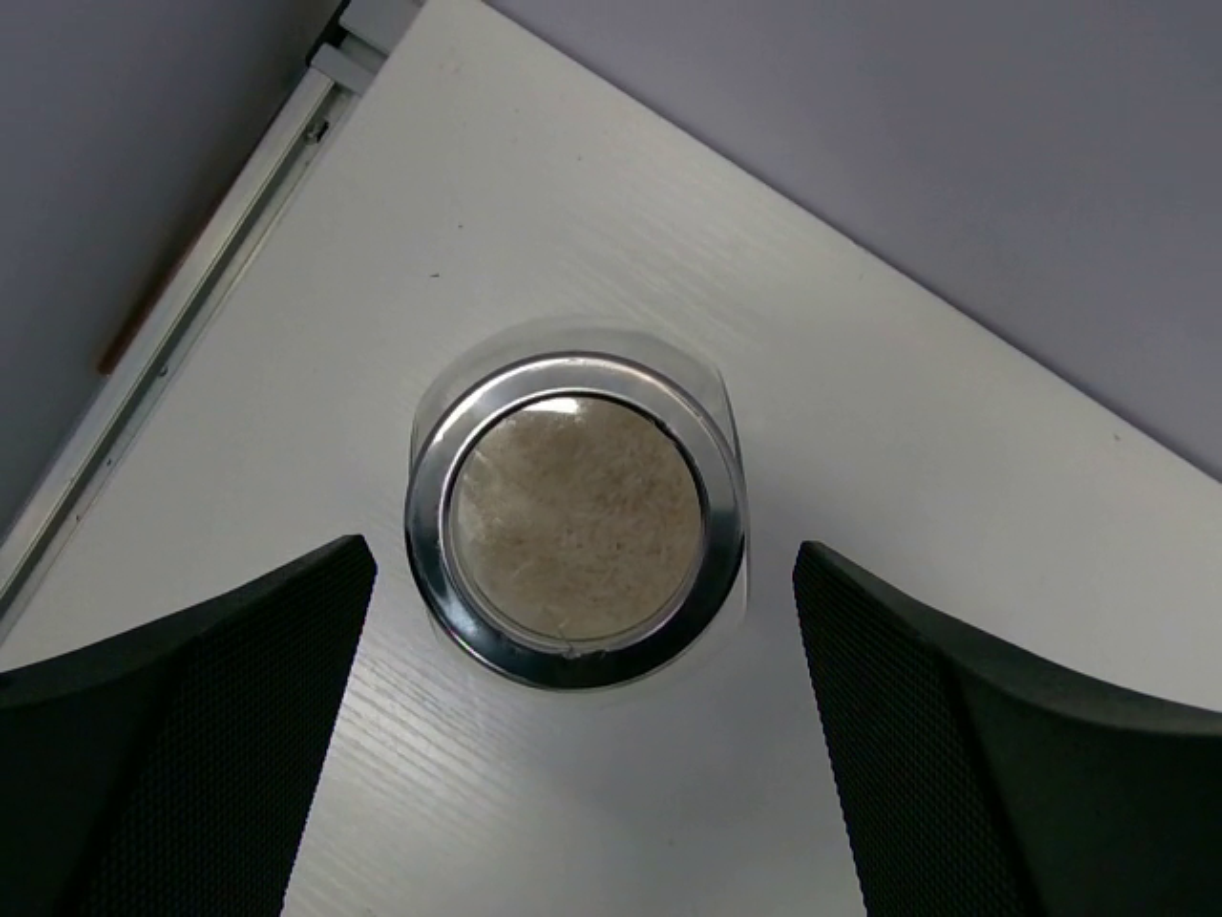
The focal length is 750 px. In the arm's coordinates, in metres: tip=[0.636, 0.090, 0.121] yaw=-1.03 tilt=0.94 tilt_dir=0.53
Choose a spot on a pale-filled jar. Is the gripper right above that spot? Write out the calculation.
Pale-filled jar: pixel (571, 520)
Spot straight below the gripper: (578, 551)
Offset right in the picture: about -0.002 m
Offset up in the picture: about 0.007 m
Picture right, in the arm's axes = (cos(yaw), sin(yaw)) = (cos(-1.03), sin(-1.03)) = (0.515, -0.857)
Picture up, in the arm's axes = (-sin(yaw), cos(yaw)) = (0.857, 0.515)
Move = offset right * picture right + offset up * picture up = -0.002 * (0.515, -0.857) + 0.007 * (0.857, 0.515) = (0.005, 0.005) m
Goal = tip + move = (0.636, 0.090) + (0.005, 0.005) = (0.641, 0.095) m
Length of the move = sqrt(0.005^2 + 0.005^2) = 0.007 m
Lined up (within 0.02 m)? 0.007 < 0.02, so yes
